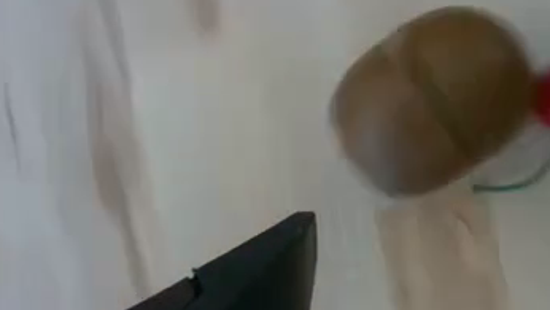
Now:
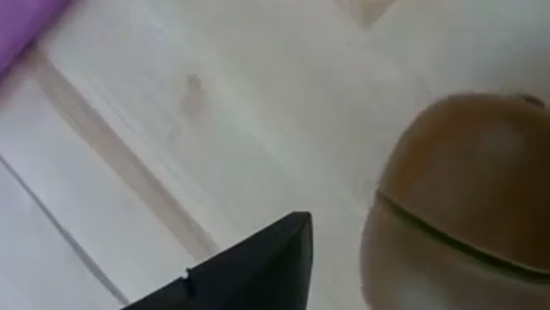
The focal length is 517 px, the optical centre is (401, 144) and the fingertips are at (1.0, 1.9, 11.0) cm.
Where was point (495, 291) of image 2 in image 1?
[431, 135]
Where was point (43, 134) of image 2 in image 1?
out of view
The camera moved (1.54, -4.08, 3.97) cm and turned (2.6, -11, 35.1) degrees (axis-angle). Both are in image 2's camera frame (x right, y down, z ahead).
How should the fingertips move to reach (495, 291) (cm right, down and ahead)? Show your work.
Same point in image 1: (431, 135)
Lens distortion: small
With the camera's turn undone = (431, 135) rotated by (-2.6, 11, -35.1) degrees = (523, 111)
Disparity in y = 111 − 291 = -180 px
Pixels from centre = 111 − 144 = -33 px
Depth = (focal length × move down − pixels from centre × move ahead) / disparity = (517 × (-4.08) − (-33) × 3.97) / (-180) = (-2109.36 − (-131.01)) / (-180) = -1978.35 / (-180) = 11.0 cm
Right of the camera = (x − centre x) × depth / focal length = (495 − 401) × 11.0 / 517 = 2.0 cm
Down from the camera = (y − centre y) × depth / focal length = (291 − 144) × 11.0 / 517 = 3.1 cm
Offset = (right, down, depth) − fingertips = (2.0, 3.1, 11.0) − (1.0, 1.9, 11.0) = (1.0, 1.2, 0.0) cm
Between the fingers? maybe
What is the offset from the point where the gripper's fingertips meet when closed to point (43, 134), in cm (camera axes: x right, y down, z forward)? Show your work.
Same point in image 1: out of view, so can't triangulate
Depth ≈ 19.3 cm
Right of the camera ≈ -13.6 cm
Down from the camera ≈ -0.4 cm
Offset = (right, down, depth) − fingertips = (-13.6, -0.4, 19.3) − (1.0, 1.9, 11.0) = (-14.6, -2.3, 8.3) cm
Between the fingers? no
